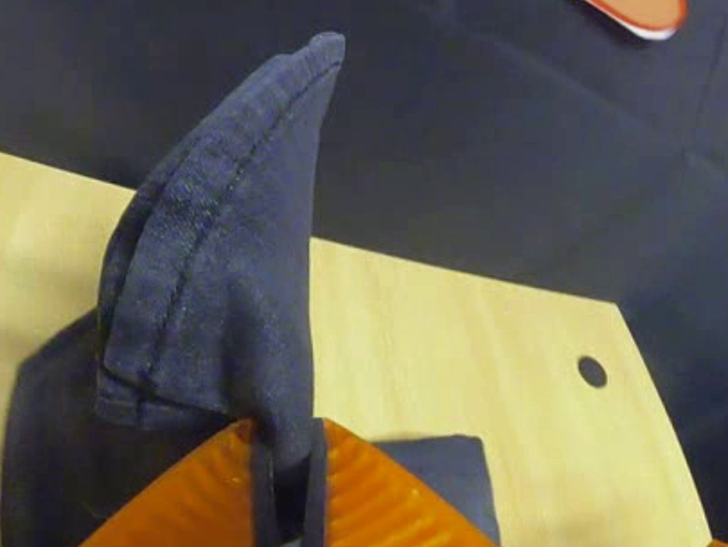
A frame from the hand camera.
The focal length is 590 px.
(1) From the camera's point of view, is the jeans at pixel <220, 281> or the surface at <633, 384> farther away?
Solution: the surface at <633, 384>
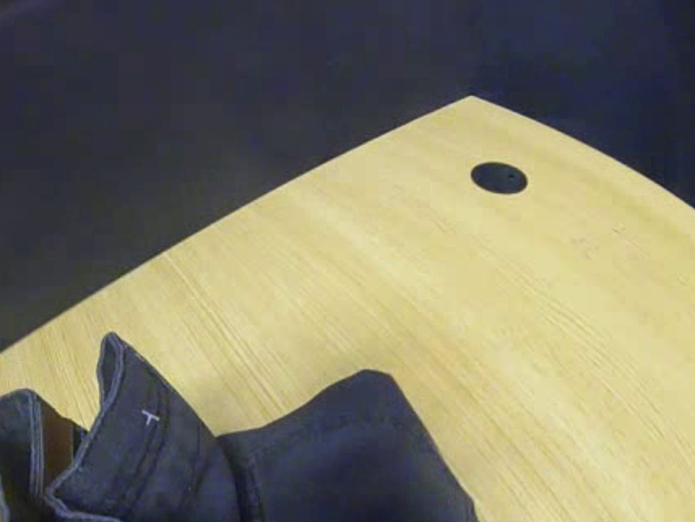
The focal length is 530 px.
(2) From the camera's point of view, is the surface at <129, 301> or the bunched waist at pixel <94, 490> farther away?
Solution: the surface at <129, 301>
